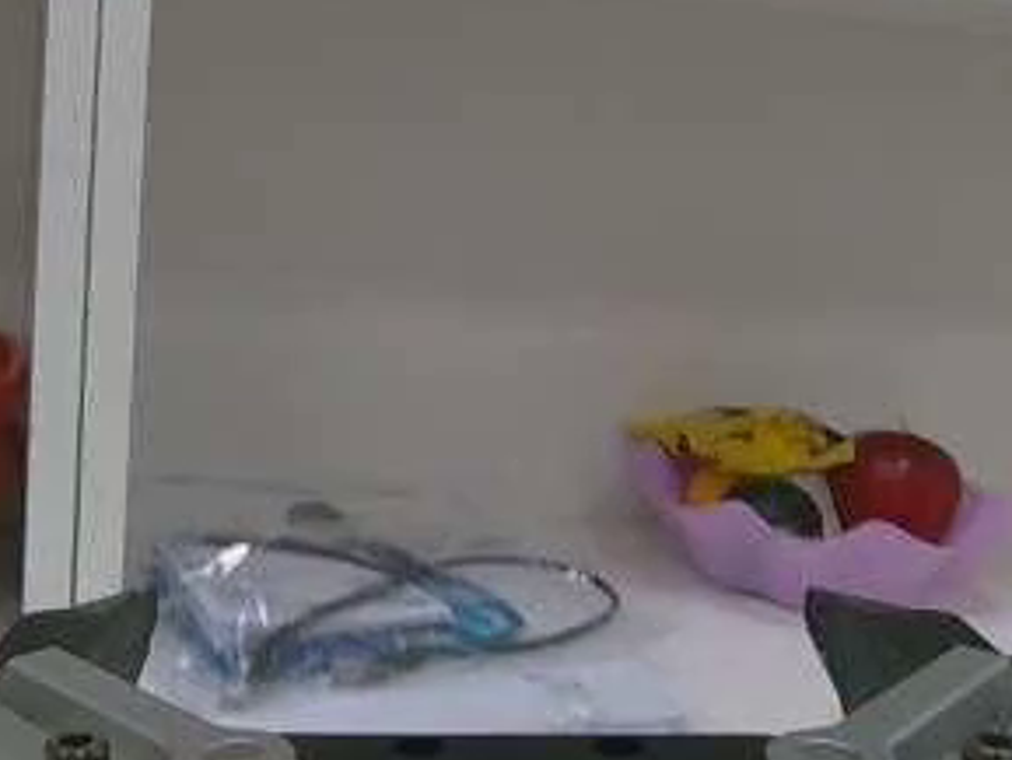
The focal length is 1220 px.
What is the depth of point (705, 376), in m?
0.766
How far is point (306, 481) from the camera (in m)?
0.707
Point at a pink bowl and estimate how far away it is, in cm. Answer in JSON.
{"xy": [733, 544], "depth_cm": 63.9}
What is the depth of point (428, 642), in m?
0.520
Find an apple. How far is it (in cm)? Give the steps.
Location: (905, 481)
Endpoints: (835, 471), (962, 496)
Span in the image = √((962 - 835)² + (496 - 471)²) = 129 px
True span ≈ 7.3 cm
Depth = focal length · true span / span in the image = 1220 · 7.3 / 129 = 69.0 cm
